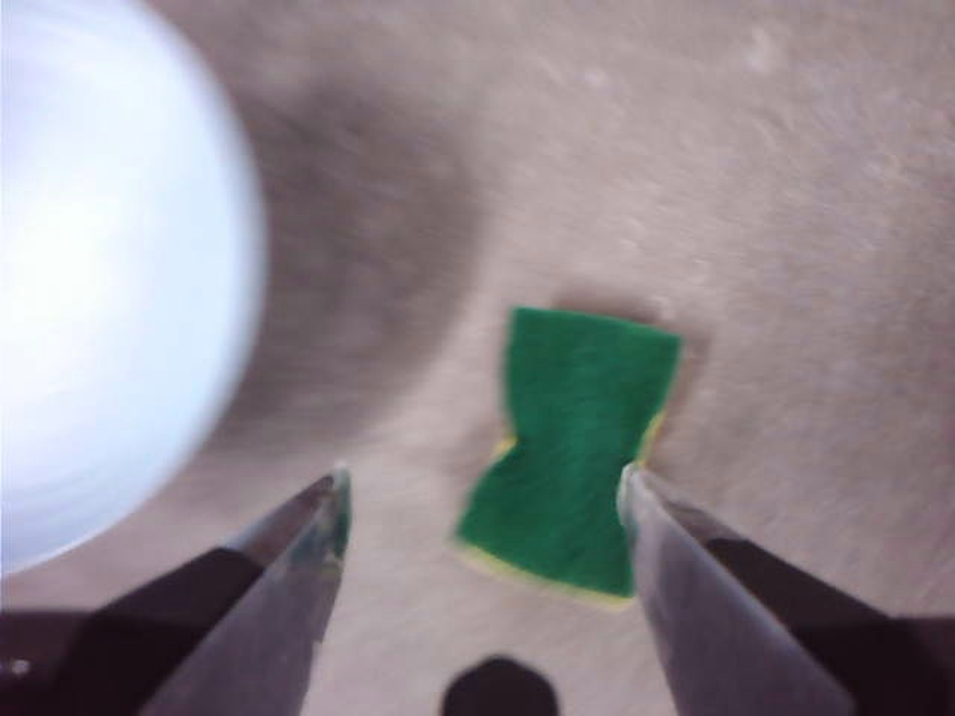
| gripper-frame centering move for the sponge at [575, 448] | Right by 0.032 m / down by 0.050 m |
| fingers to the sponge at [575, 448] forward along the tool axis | 0.105 m |
